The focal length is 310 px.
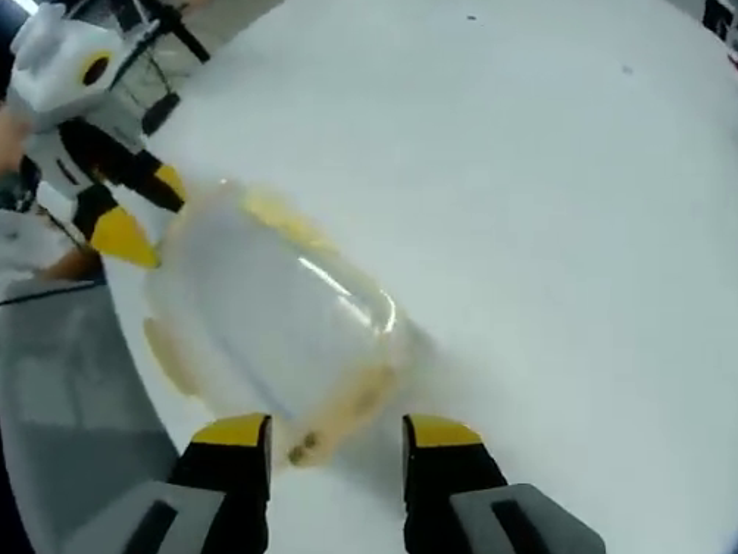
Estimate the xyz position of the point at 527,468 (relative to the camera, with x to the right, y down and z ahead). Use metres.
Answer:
(0.100, 0.116, 0.146)

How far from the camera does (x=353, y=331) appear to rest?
206 mm

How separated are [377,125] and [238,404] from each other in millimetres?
267

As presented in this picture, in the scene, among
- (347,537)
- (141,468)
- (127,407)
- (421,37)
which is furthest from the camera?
(421,37)

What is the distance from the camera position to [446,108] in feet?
0.810

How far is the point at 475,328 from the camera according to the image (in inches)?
7.30

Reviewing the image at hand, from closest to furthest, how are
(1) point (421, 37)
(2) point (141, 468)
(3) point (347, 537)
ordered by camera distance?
1. (3) point (347, 537)
2. (2) point (141, 468)
3. (1) point (421, 37)

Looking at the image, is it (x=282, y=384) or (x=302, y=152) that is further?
(x=302, y=152)

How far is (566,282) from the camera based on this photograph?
0.175 meters

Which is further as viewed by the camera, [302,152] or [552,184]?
[302,152]

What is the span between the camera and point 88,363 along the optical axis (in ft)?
0.782

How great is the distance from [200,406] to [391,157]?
0.266m

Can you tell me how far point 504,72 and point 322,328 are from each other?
298 mm

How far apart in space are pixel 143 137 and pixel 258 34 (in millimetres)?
310

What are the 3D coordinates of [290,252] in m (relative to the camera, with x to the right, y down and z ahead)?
(-0.062, -0.020, 0.241)

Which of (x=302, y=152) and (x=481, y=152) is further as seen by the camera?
(x=302, y=152)

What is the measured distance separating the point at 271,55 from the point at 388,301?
0.442m

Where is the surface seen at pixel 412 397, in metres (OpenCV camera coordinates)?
(0.028, 0.075, 0.182)

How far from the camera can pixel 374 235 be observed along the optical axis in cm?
22.6

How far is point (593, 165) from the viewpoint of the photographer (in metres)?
0.191

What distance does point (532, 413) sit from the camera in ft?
0.516

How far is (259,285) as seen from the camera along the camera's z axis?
0.241 metres

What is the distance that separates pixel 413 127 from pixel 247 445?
0.858 ft
